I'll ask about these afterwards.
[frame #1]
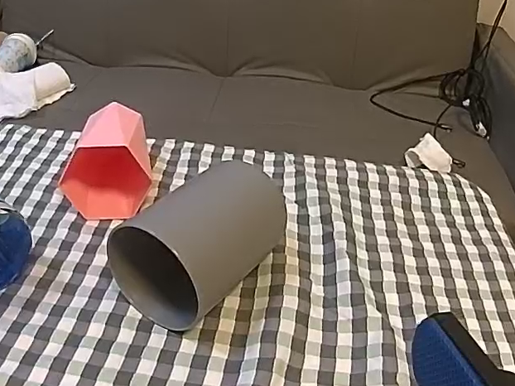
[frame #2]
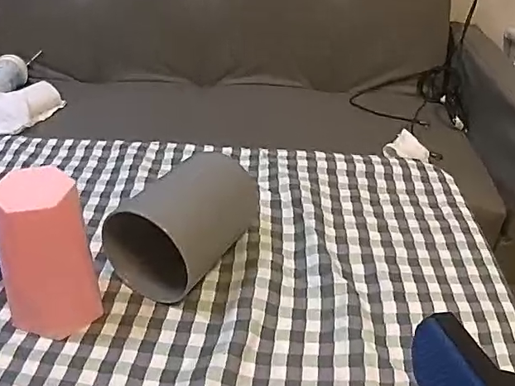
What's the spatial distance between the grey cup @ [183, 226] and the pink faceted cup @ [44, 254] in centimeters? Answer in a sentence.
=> The straight-line distance between the grey cup @ [183, 226] and the pink faceted cup @ [44, 254] is 8.6 cm.
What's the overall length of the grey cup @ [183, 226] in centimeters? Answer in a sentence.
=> In the real world, the longest dimension of the grey cup @ [183, 226] is about 11.7 cm.
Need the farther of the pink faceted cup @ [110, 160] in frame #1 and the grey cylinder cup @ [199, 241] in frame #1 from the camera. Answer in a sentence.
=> Of the pink faceted cup @ [110, 160] in frame #1 and the grey cylinder cup @ [199, 241] in frame #1, the one farther from the camera is the pink faceted cup.
